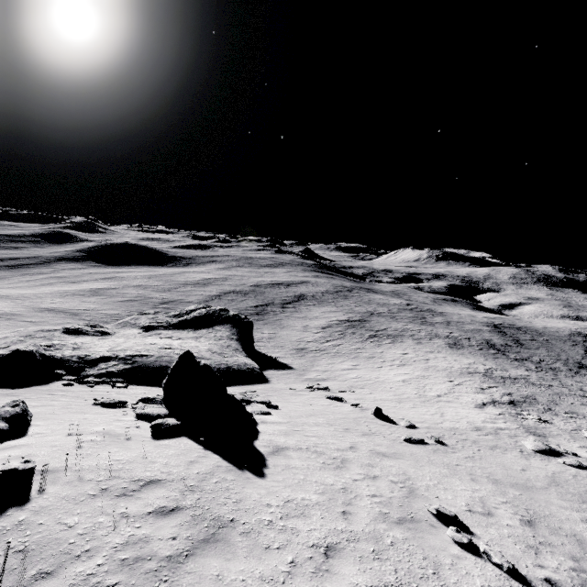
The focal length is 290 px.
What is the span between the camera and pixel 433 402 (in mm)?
21953

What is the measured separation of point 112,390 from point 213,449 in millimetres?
11708

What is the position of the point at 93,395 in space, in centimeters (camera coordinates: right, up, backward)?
(-1039, -530, -1522)

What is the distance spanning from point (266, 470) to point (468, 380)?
91.6 ft

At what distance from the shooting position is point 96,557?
455cm

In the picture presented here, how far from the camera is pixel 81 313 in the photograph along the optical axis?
4778 centimetres

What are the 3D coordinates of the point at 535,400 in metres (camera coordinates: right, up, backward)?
(20.82, -9.20, -25.28)

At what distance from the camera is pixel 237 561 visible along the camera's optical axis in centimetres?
495

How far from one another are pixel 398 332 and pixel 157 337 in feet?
126

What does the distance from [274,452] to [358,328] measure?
45.3 m

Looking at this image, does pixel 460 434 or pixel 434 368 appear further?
pixel 434 368

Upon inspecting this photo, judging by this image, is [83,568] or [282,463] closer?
[83,568]

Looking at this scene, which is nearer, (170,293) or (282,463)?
(282,463)

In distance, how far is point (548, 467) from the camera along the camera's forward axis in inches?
481

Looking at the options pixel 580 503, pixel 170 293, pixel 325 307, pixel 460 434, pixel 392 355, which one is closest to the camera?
pixel 580 503

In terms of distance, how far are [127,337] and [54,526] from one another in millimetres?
31507

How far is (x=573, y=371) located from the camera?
135 feet

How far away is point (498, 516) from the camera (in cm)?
801

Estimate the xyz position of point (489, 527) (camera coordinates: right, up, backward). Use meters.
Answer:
(4.96, -5.94, -7.44)

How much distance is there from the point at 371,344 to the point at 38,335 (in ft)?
132

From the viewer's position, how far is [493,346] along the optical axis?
48.2 meters

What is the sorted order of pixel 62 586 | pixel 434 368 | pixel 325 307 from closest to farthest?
pixel 62 586, pixel 434 368, pixel 325 307

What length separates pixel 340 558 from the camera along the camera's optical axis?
548 centimetres
